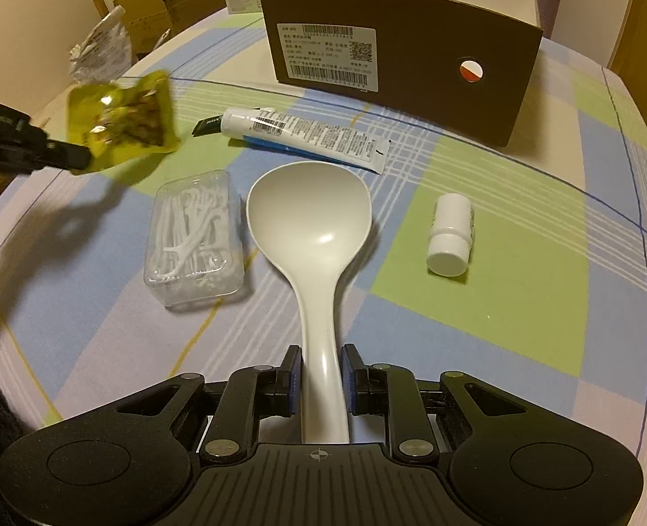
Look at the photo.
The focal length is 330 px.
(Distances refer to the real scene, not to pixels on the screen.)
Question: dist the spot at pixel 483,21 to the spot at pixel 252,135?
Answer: 19.7cm

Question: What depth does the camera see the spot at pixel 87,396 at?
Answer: 15.6cm

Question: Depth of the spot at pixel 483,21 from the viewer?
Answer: 16.3cm

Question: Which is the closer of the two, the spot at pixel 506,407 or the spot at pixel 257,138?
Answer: the spot at pixel 506,407

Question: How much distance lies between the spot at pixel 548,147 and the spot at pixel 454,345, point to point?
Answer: 22.5cm

